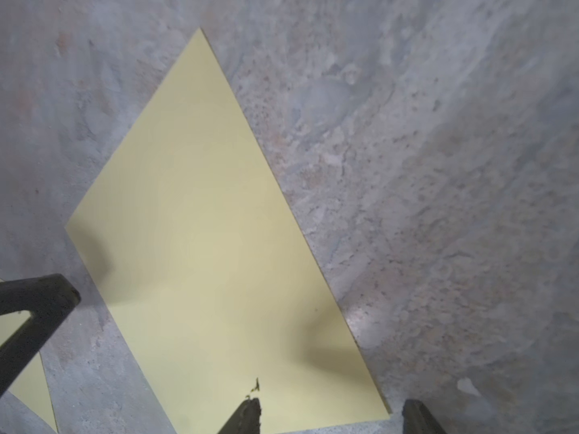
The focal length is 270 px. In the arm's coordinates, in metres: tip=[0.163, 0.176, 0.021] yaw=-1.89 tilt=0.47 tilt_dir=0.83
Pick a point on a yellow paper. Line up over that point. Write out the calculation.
Yellow paper: at (39, 399)
Going straight down, the gripper lands at: (346, 383)
Offset right in the picture ≈ -0.318 m
Offset up in the picture ≈ -0.124 m
Picture right, in the arm's axes = (cos(yaw), sin(yaw)) = (cos(-1.89), sin(-1.89)) = (-0.314, -0.949)
Picture up, in the arm's axes = (-sin(yaw), cos(yaw)) = (0.949, -0.314)
Move = offset right · picture right + offset up · picture up = -0.318 · (-0.314, -0.949) + (-0.124) · (0.949, -0.314) = (-0.018, 0.341) m
Goal = tip + move = (0.163, 0.176) + (-0.018, 0.341) = (0.145, 0.517) m
Distance to move = √((-0.018)² + 0.341²) = 0.341 m
Lined up before the move (within 0.02 m)? 0.341 ≥ 0.02, so no
